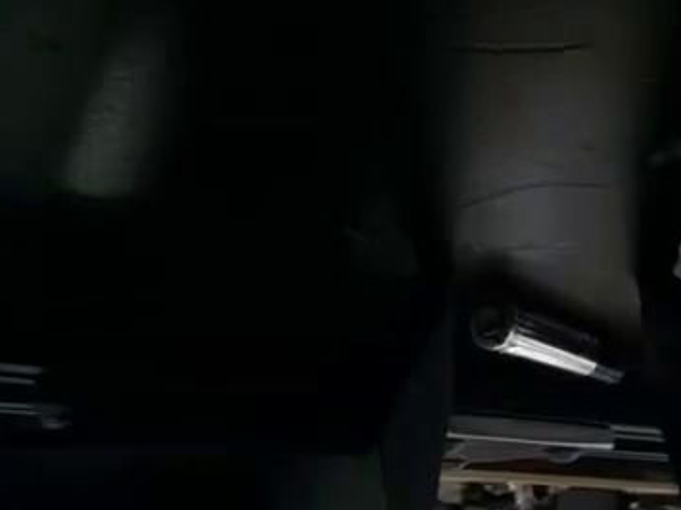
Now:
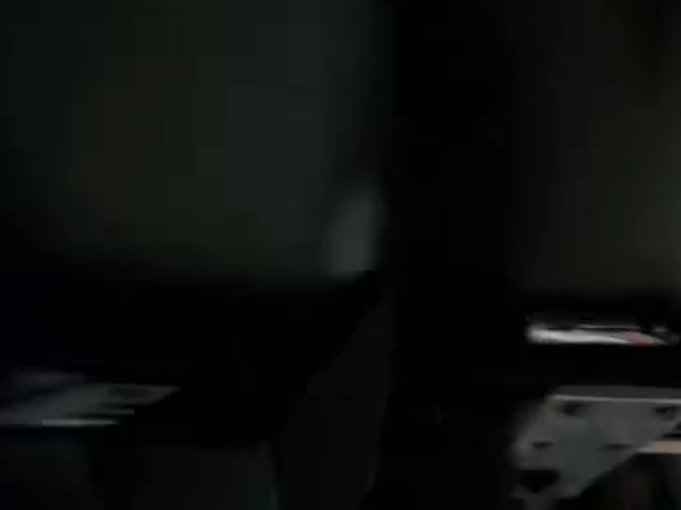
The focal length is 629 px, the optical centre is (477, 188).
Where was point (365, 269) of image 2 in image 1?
[127, 185]
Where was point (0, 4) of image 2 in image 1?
out of view
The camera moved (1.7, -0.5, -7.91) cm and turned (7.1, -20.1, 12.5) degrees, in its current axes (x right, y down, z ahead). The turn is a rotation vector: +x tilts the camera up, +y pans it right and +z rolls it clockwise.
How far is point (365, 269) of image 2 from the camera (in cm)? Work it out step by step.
Same point in image 1: (127, 185)
Lens distortion: small
With the camera's turn undone = (127, 185) rotated by (-7.1, 20.1, -12.5) degrees = (388, 305)
Parallax in y = 305 - 269 = 36 px
Pixels from centre = 305 - 188 = 117 px
Depth = (focal length × move down - pixels from centre × move ahead) / parallax = (629 × (-0.5) - 117 × (-7.91)) / 36 = (-314.5 - (-925.47)) / 36 = 610.97 / 36 = 17.0 cm
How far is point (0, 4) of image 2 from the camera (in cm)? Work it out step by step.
Same point in image 1: out of view, so can't triangulate
Depth by eye ≈ 9.7 cm
